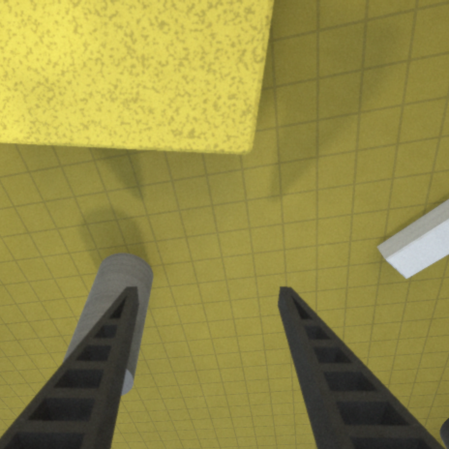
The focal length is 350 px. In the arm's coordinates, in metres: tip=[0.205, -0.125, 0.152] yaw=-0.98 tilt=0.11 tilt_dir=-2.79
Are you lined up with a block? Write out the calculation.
Block: pixel (431, 238)
Spot straight below the gripper: (208, 229)
Gap right in the picture ≈ 0.114 m
Gap up in the picture ≈ 0.005 m (as if seen from straight overhead; perspective puts the point's pixel below the landing spot)
Picture right, in the arm's axes = (cos(yaw), sin(yaw)) = (cos(-0.98), sin(-0.98)) = (0.557, -0.830)
Picture up, in the arm's axes = (-sin(yaw), cos(yaw)) = (0.830, 0.557)
Move = gap right × picture right + gap up × picture up = 0.114 × (0.557, -0.830) + 0.005 × (0.830, 0.557) = (0.068, -0.092) m
Target = tip + move = (0.205, -0.125) + (0.068, -0.092) = (0.273, -0.217) m
Length of the move = √(0.068² + (-0.092)²) = 0.114 m
Lined up (within 0.02 m)? 0.114 ≥ 0.02, so no
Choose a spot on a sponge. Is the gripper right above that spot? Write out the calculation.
Sponge: pixel (118, 71)
Spot straight below the gripper: (208, 229)
Gap right in the picture ≈ -0.033 m
Gap up in the picture ≈ 0.089 m
Picture right, in the arm's axes = (cos(yaw), sin(yaw)) = (cos(-0.98), sin(-0.98)) = (0.557, -0.830)
Picture up, in the arm's axes = (-sin(yaw), cos(yaw)) = (0.830, 0.557)
Move = gap right × picture right + gap up × picture up = -0.033 × (0.557, -0.830) + 0.089 × (0.830, 0.557) = (0.055, 0.077) m
Target = tip + move = (0.205, -0.125) + (0.055, 0.077) = (0.260, -0.048) m
Length of the move = √(0.055² + 0.077²) = 0.095 m
Lined up (within 0.02 m)? 0.095 ≥ 0.02, so no
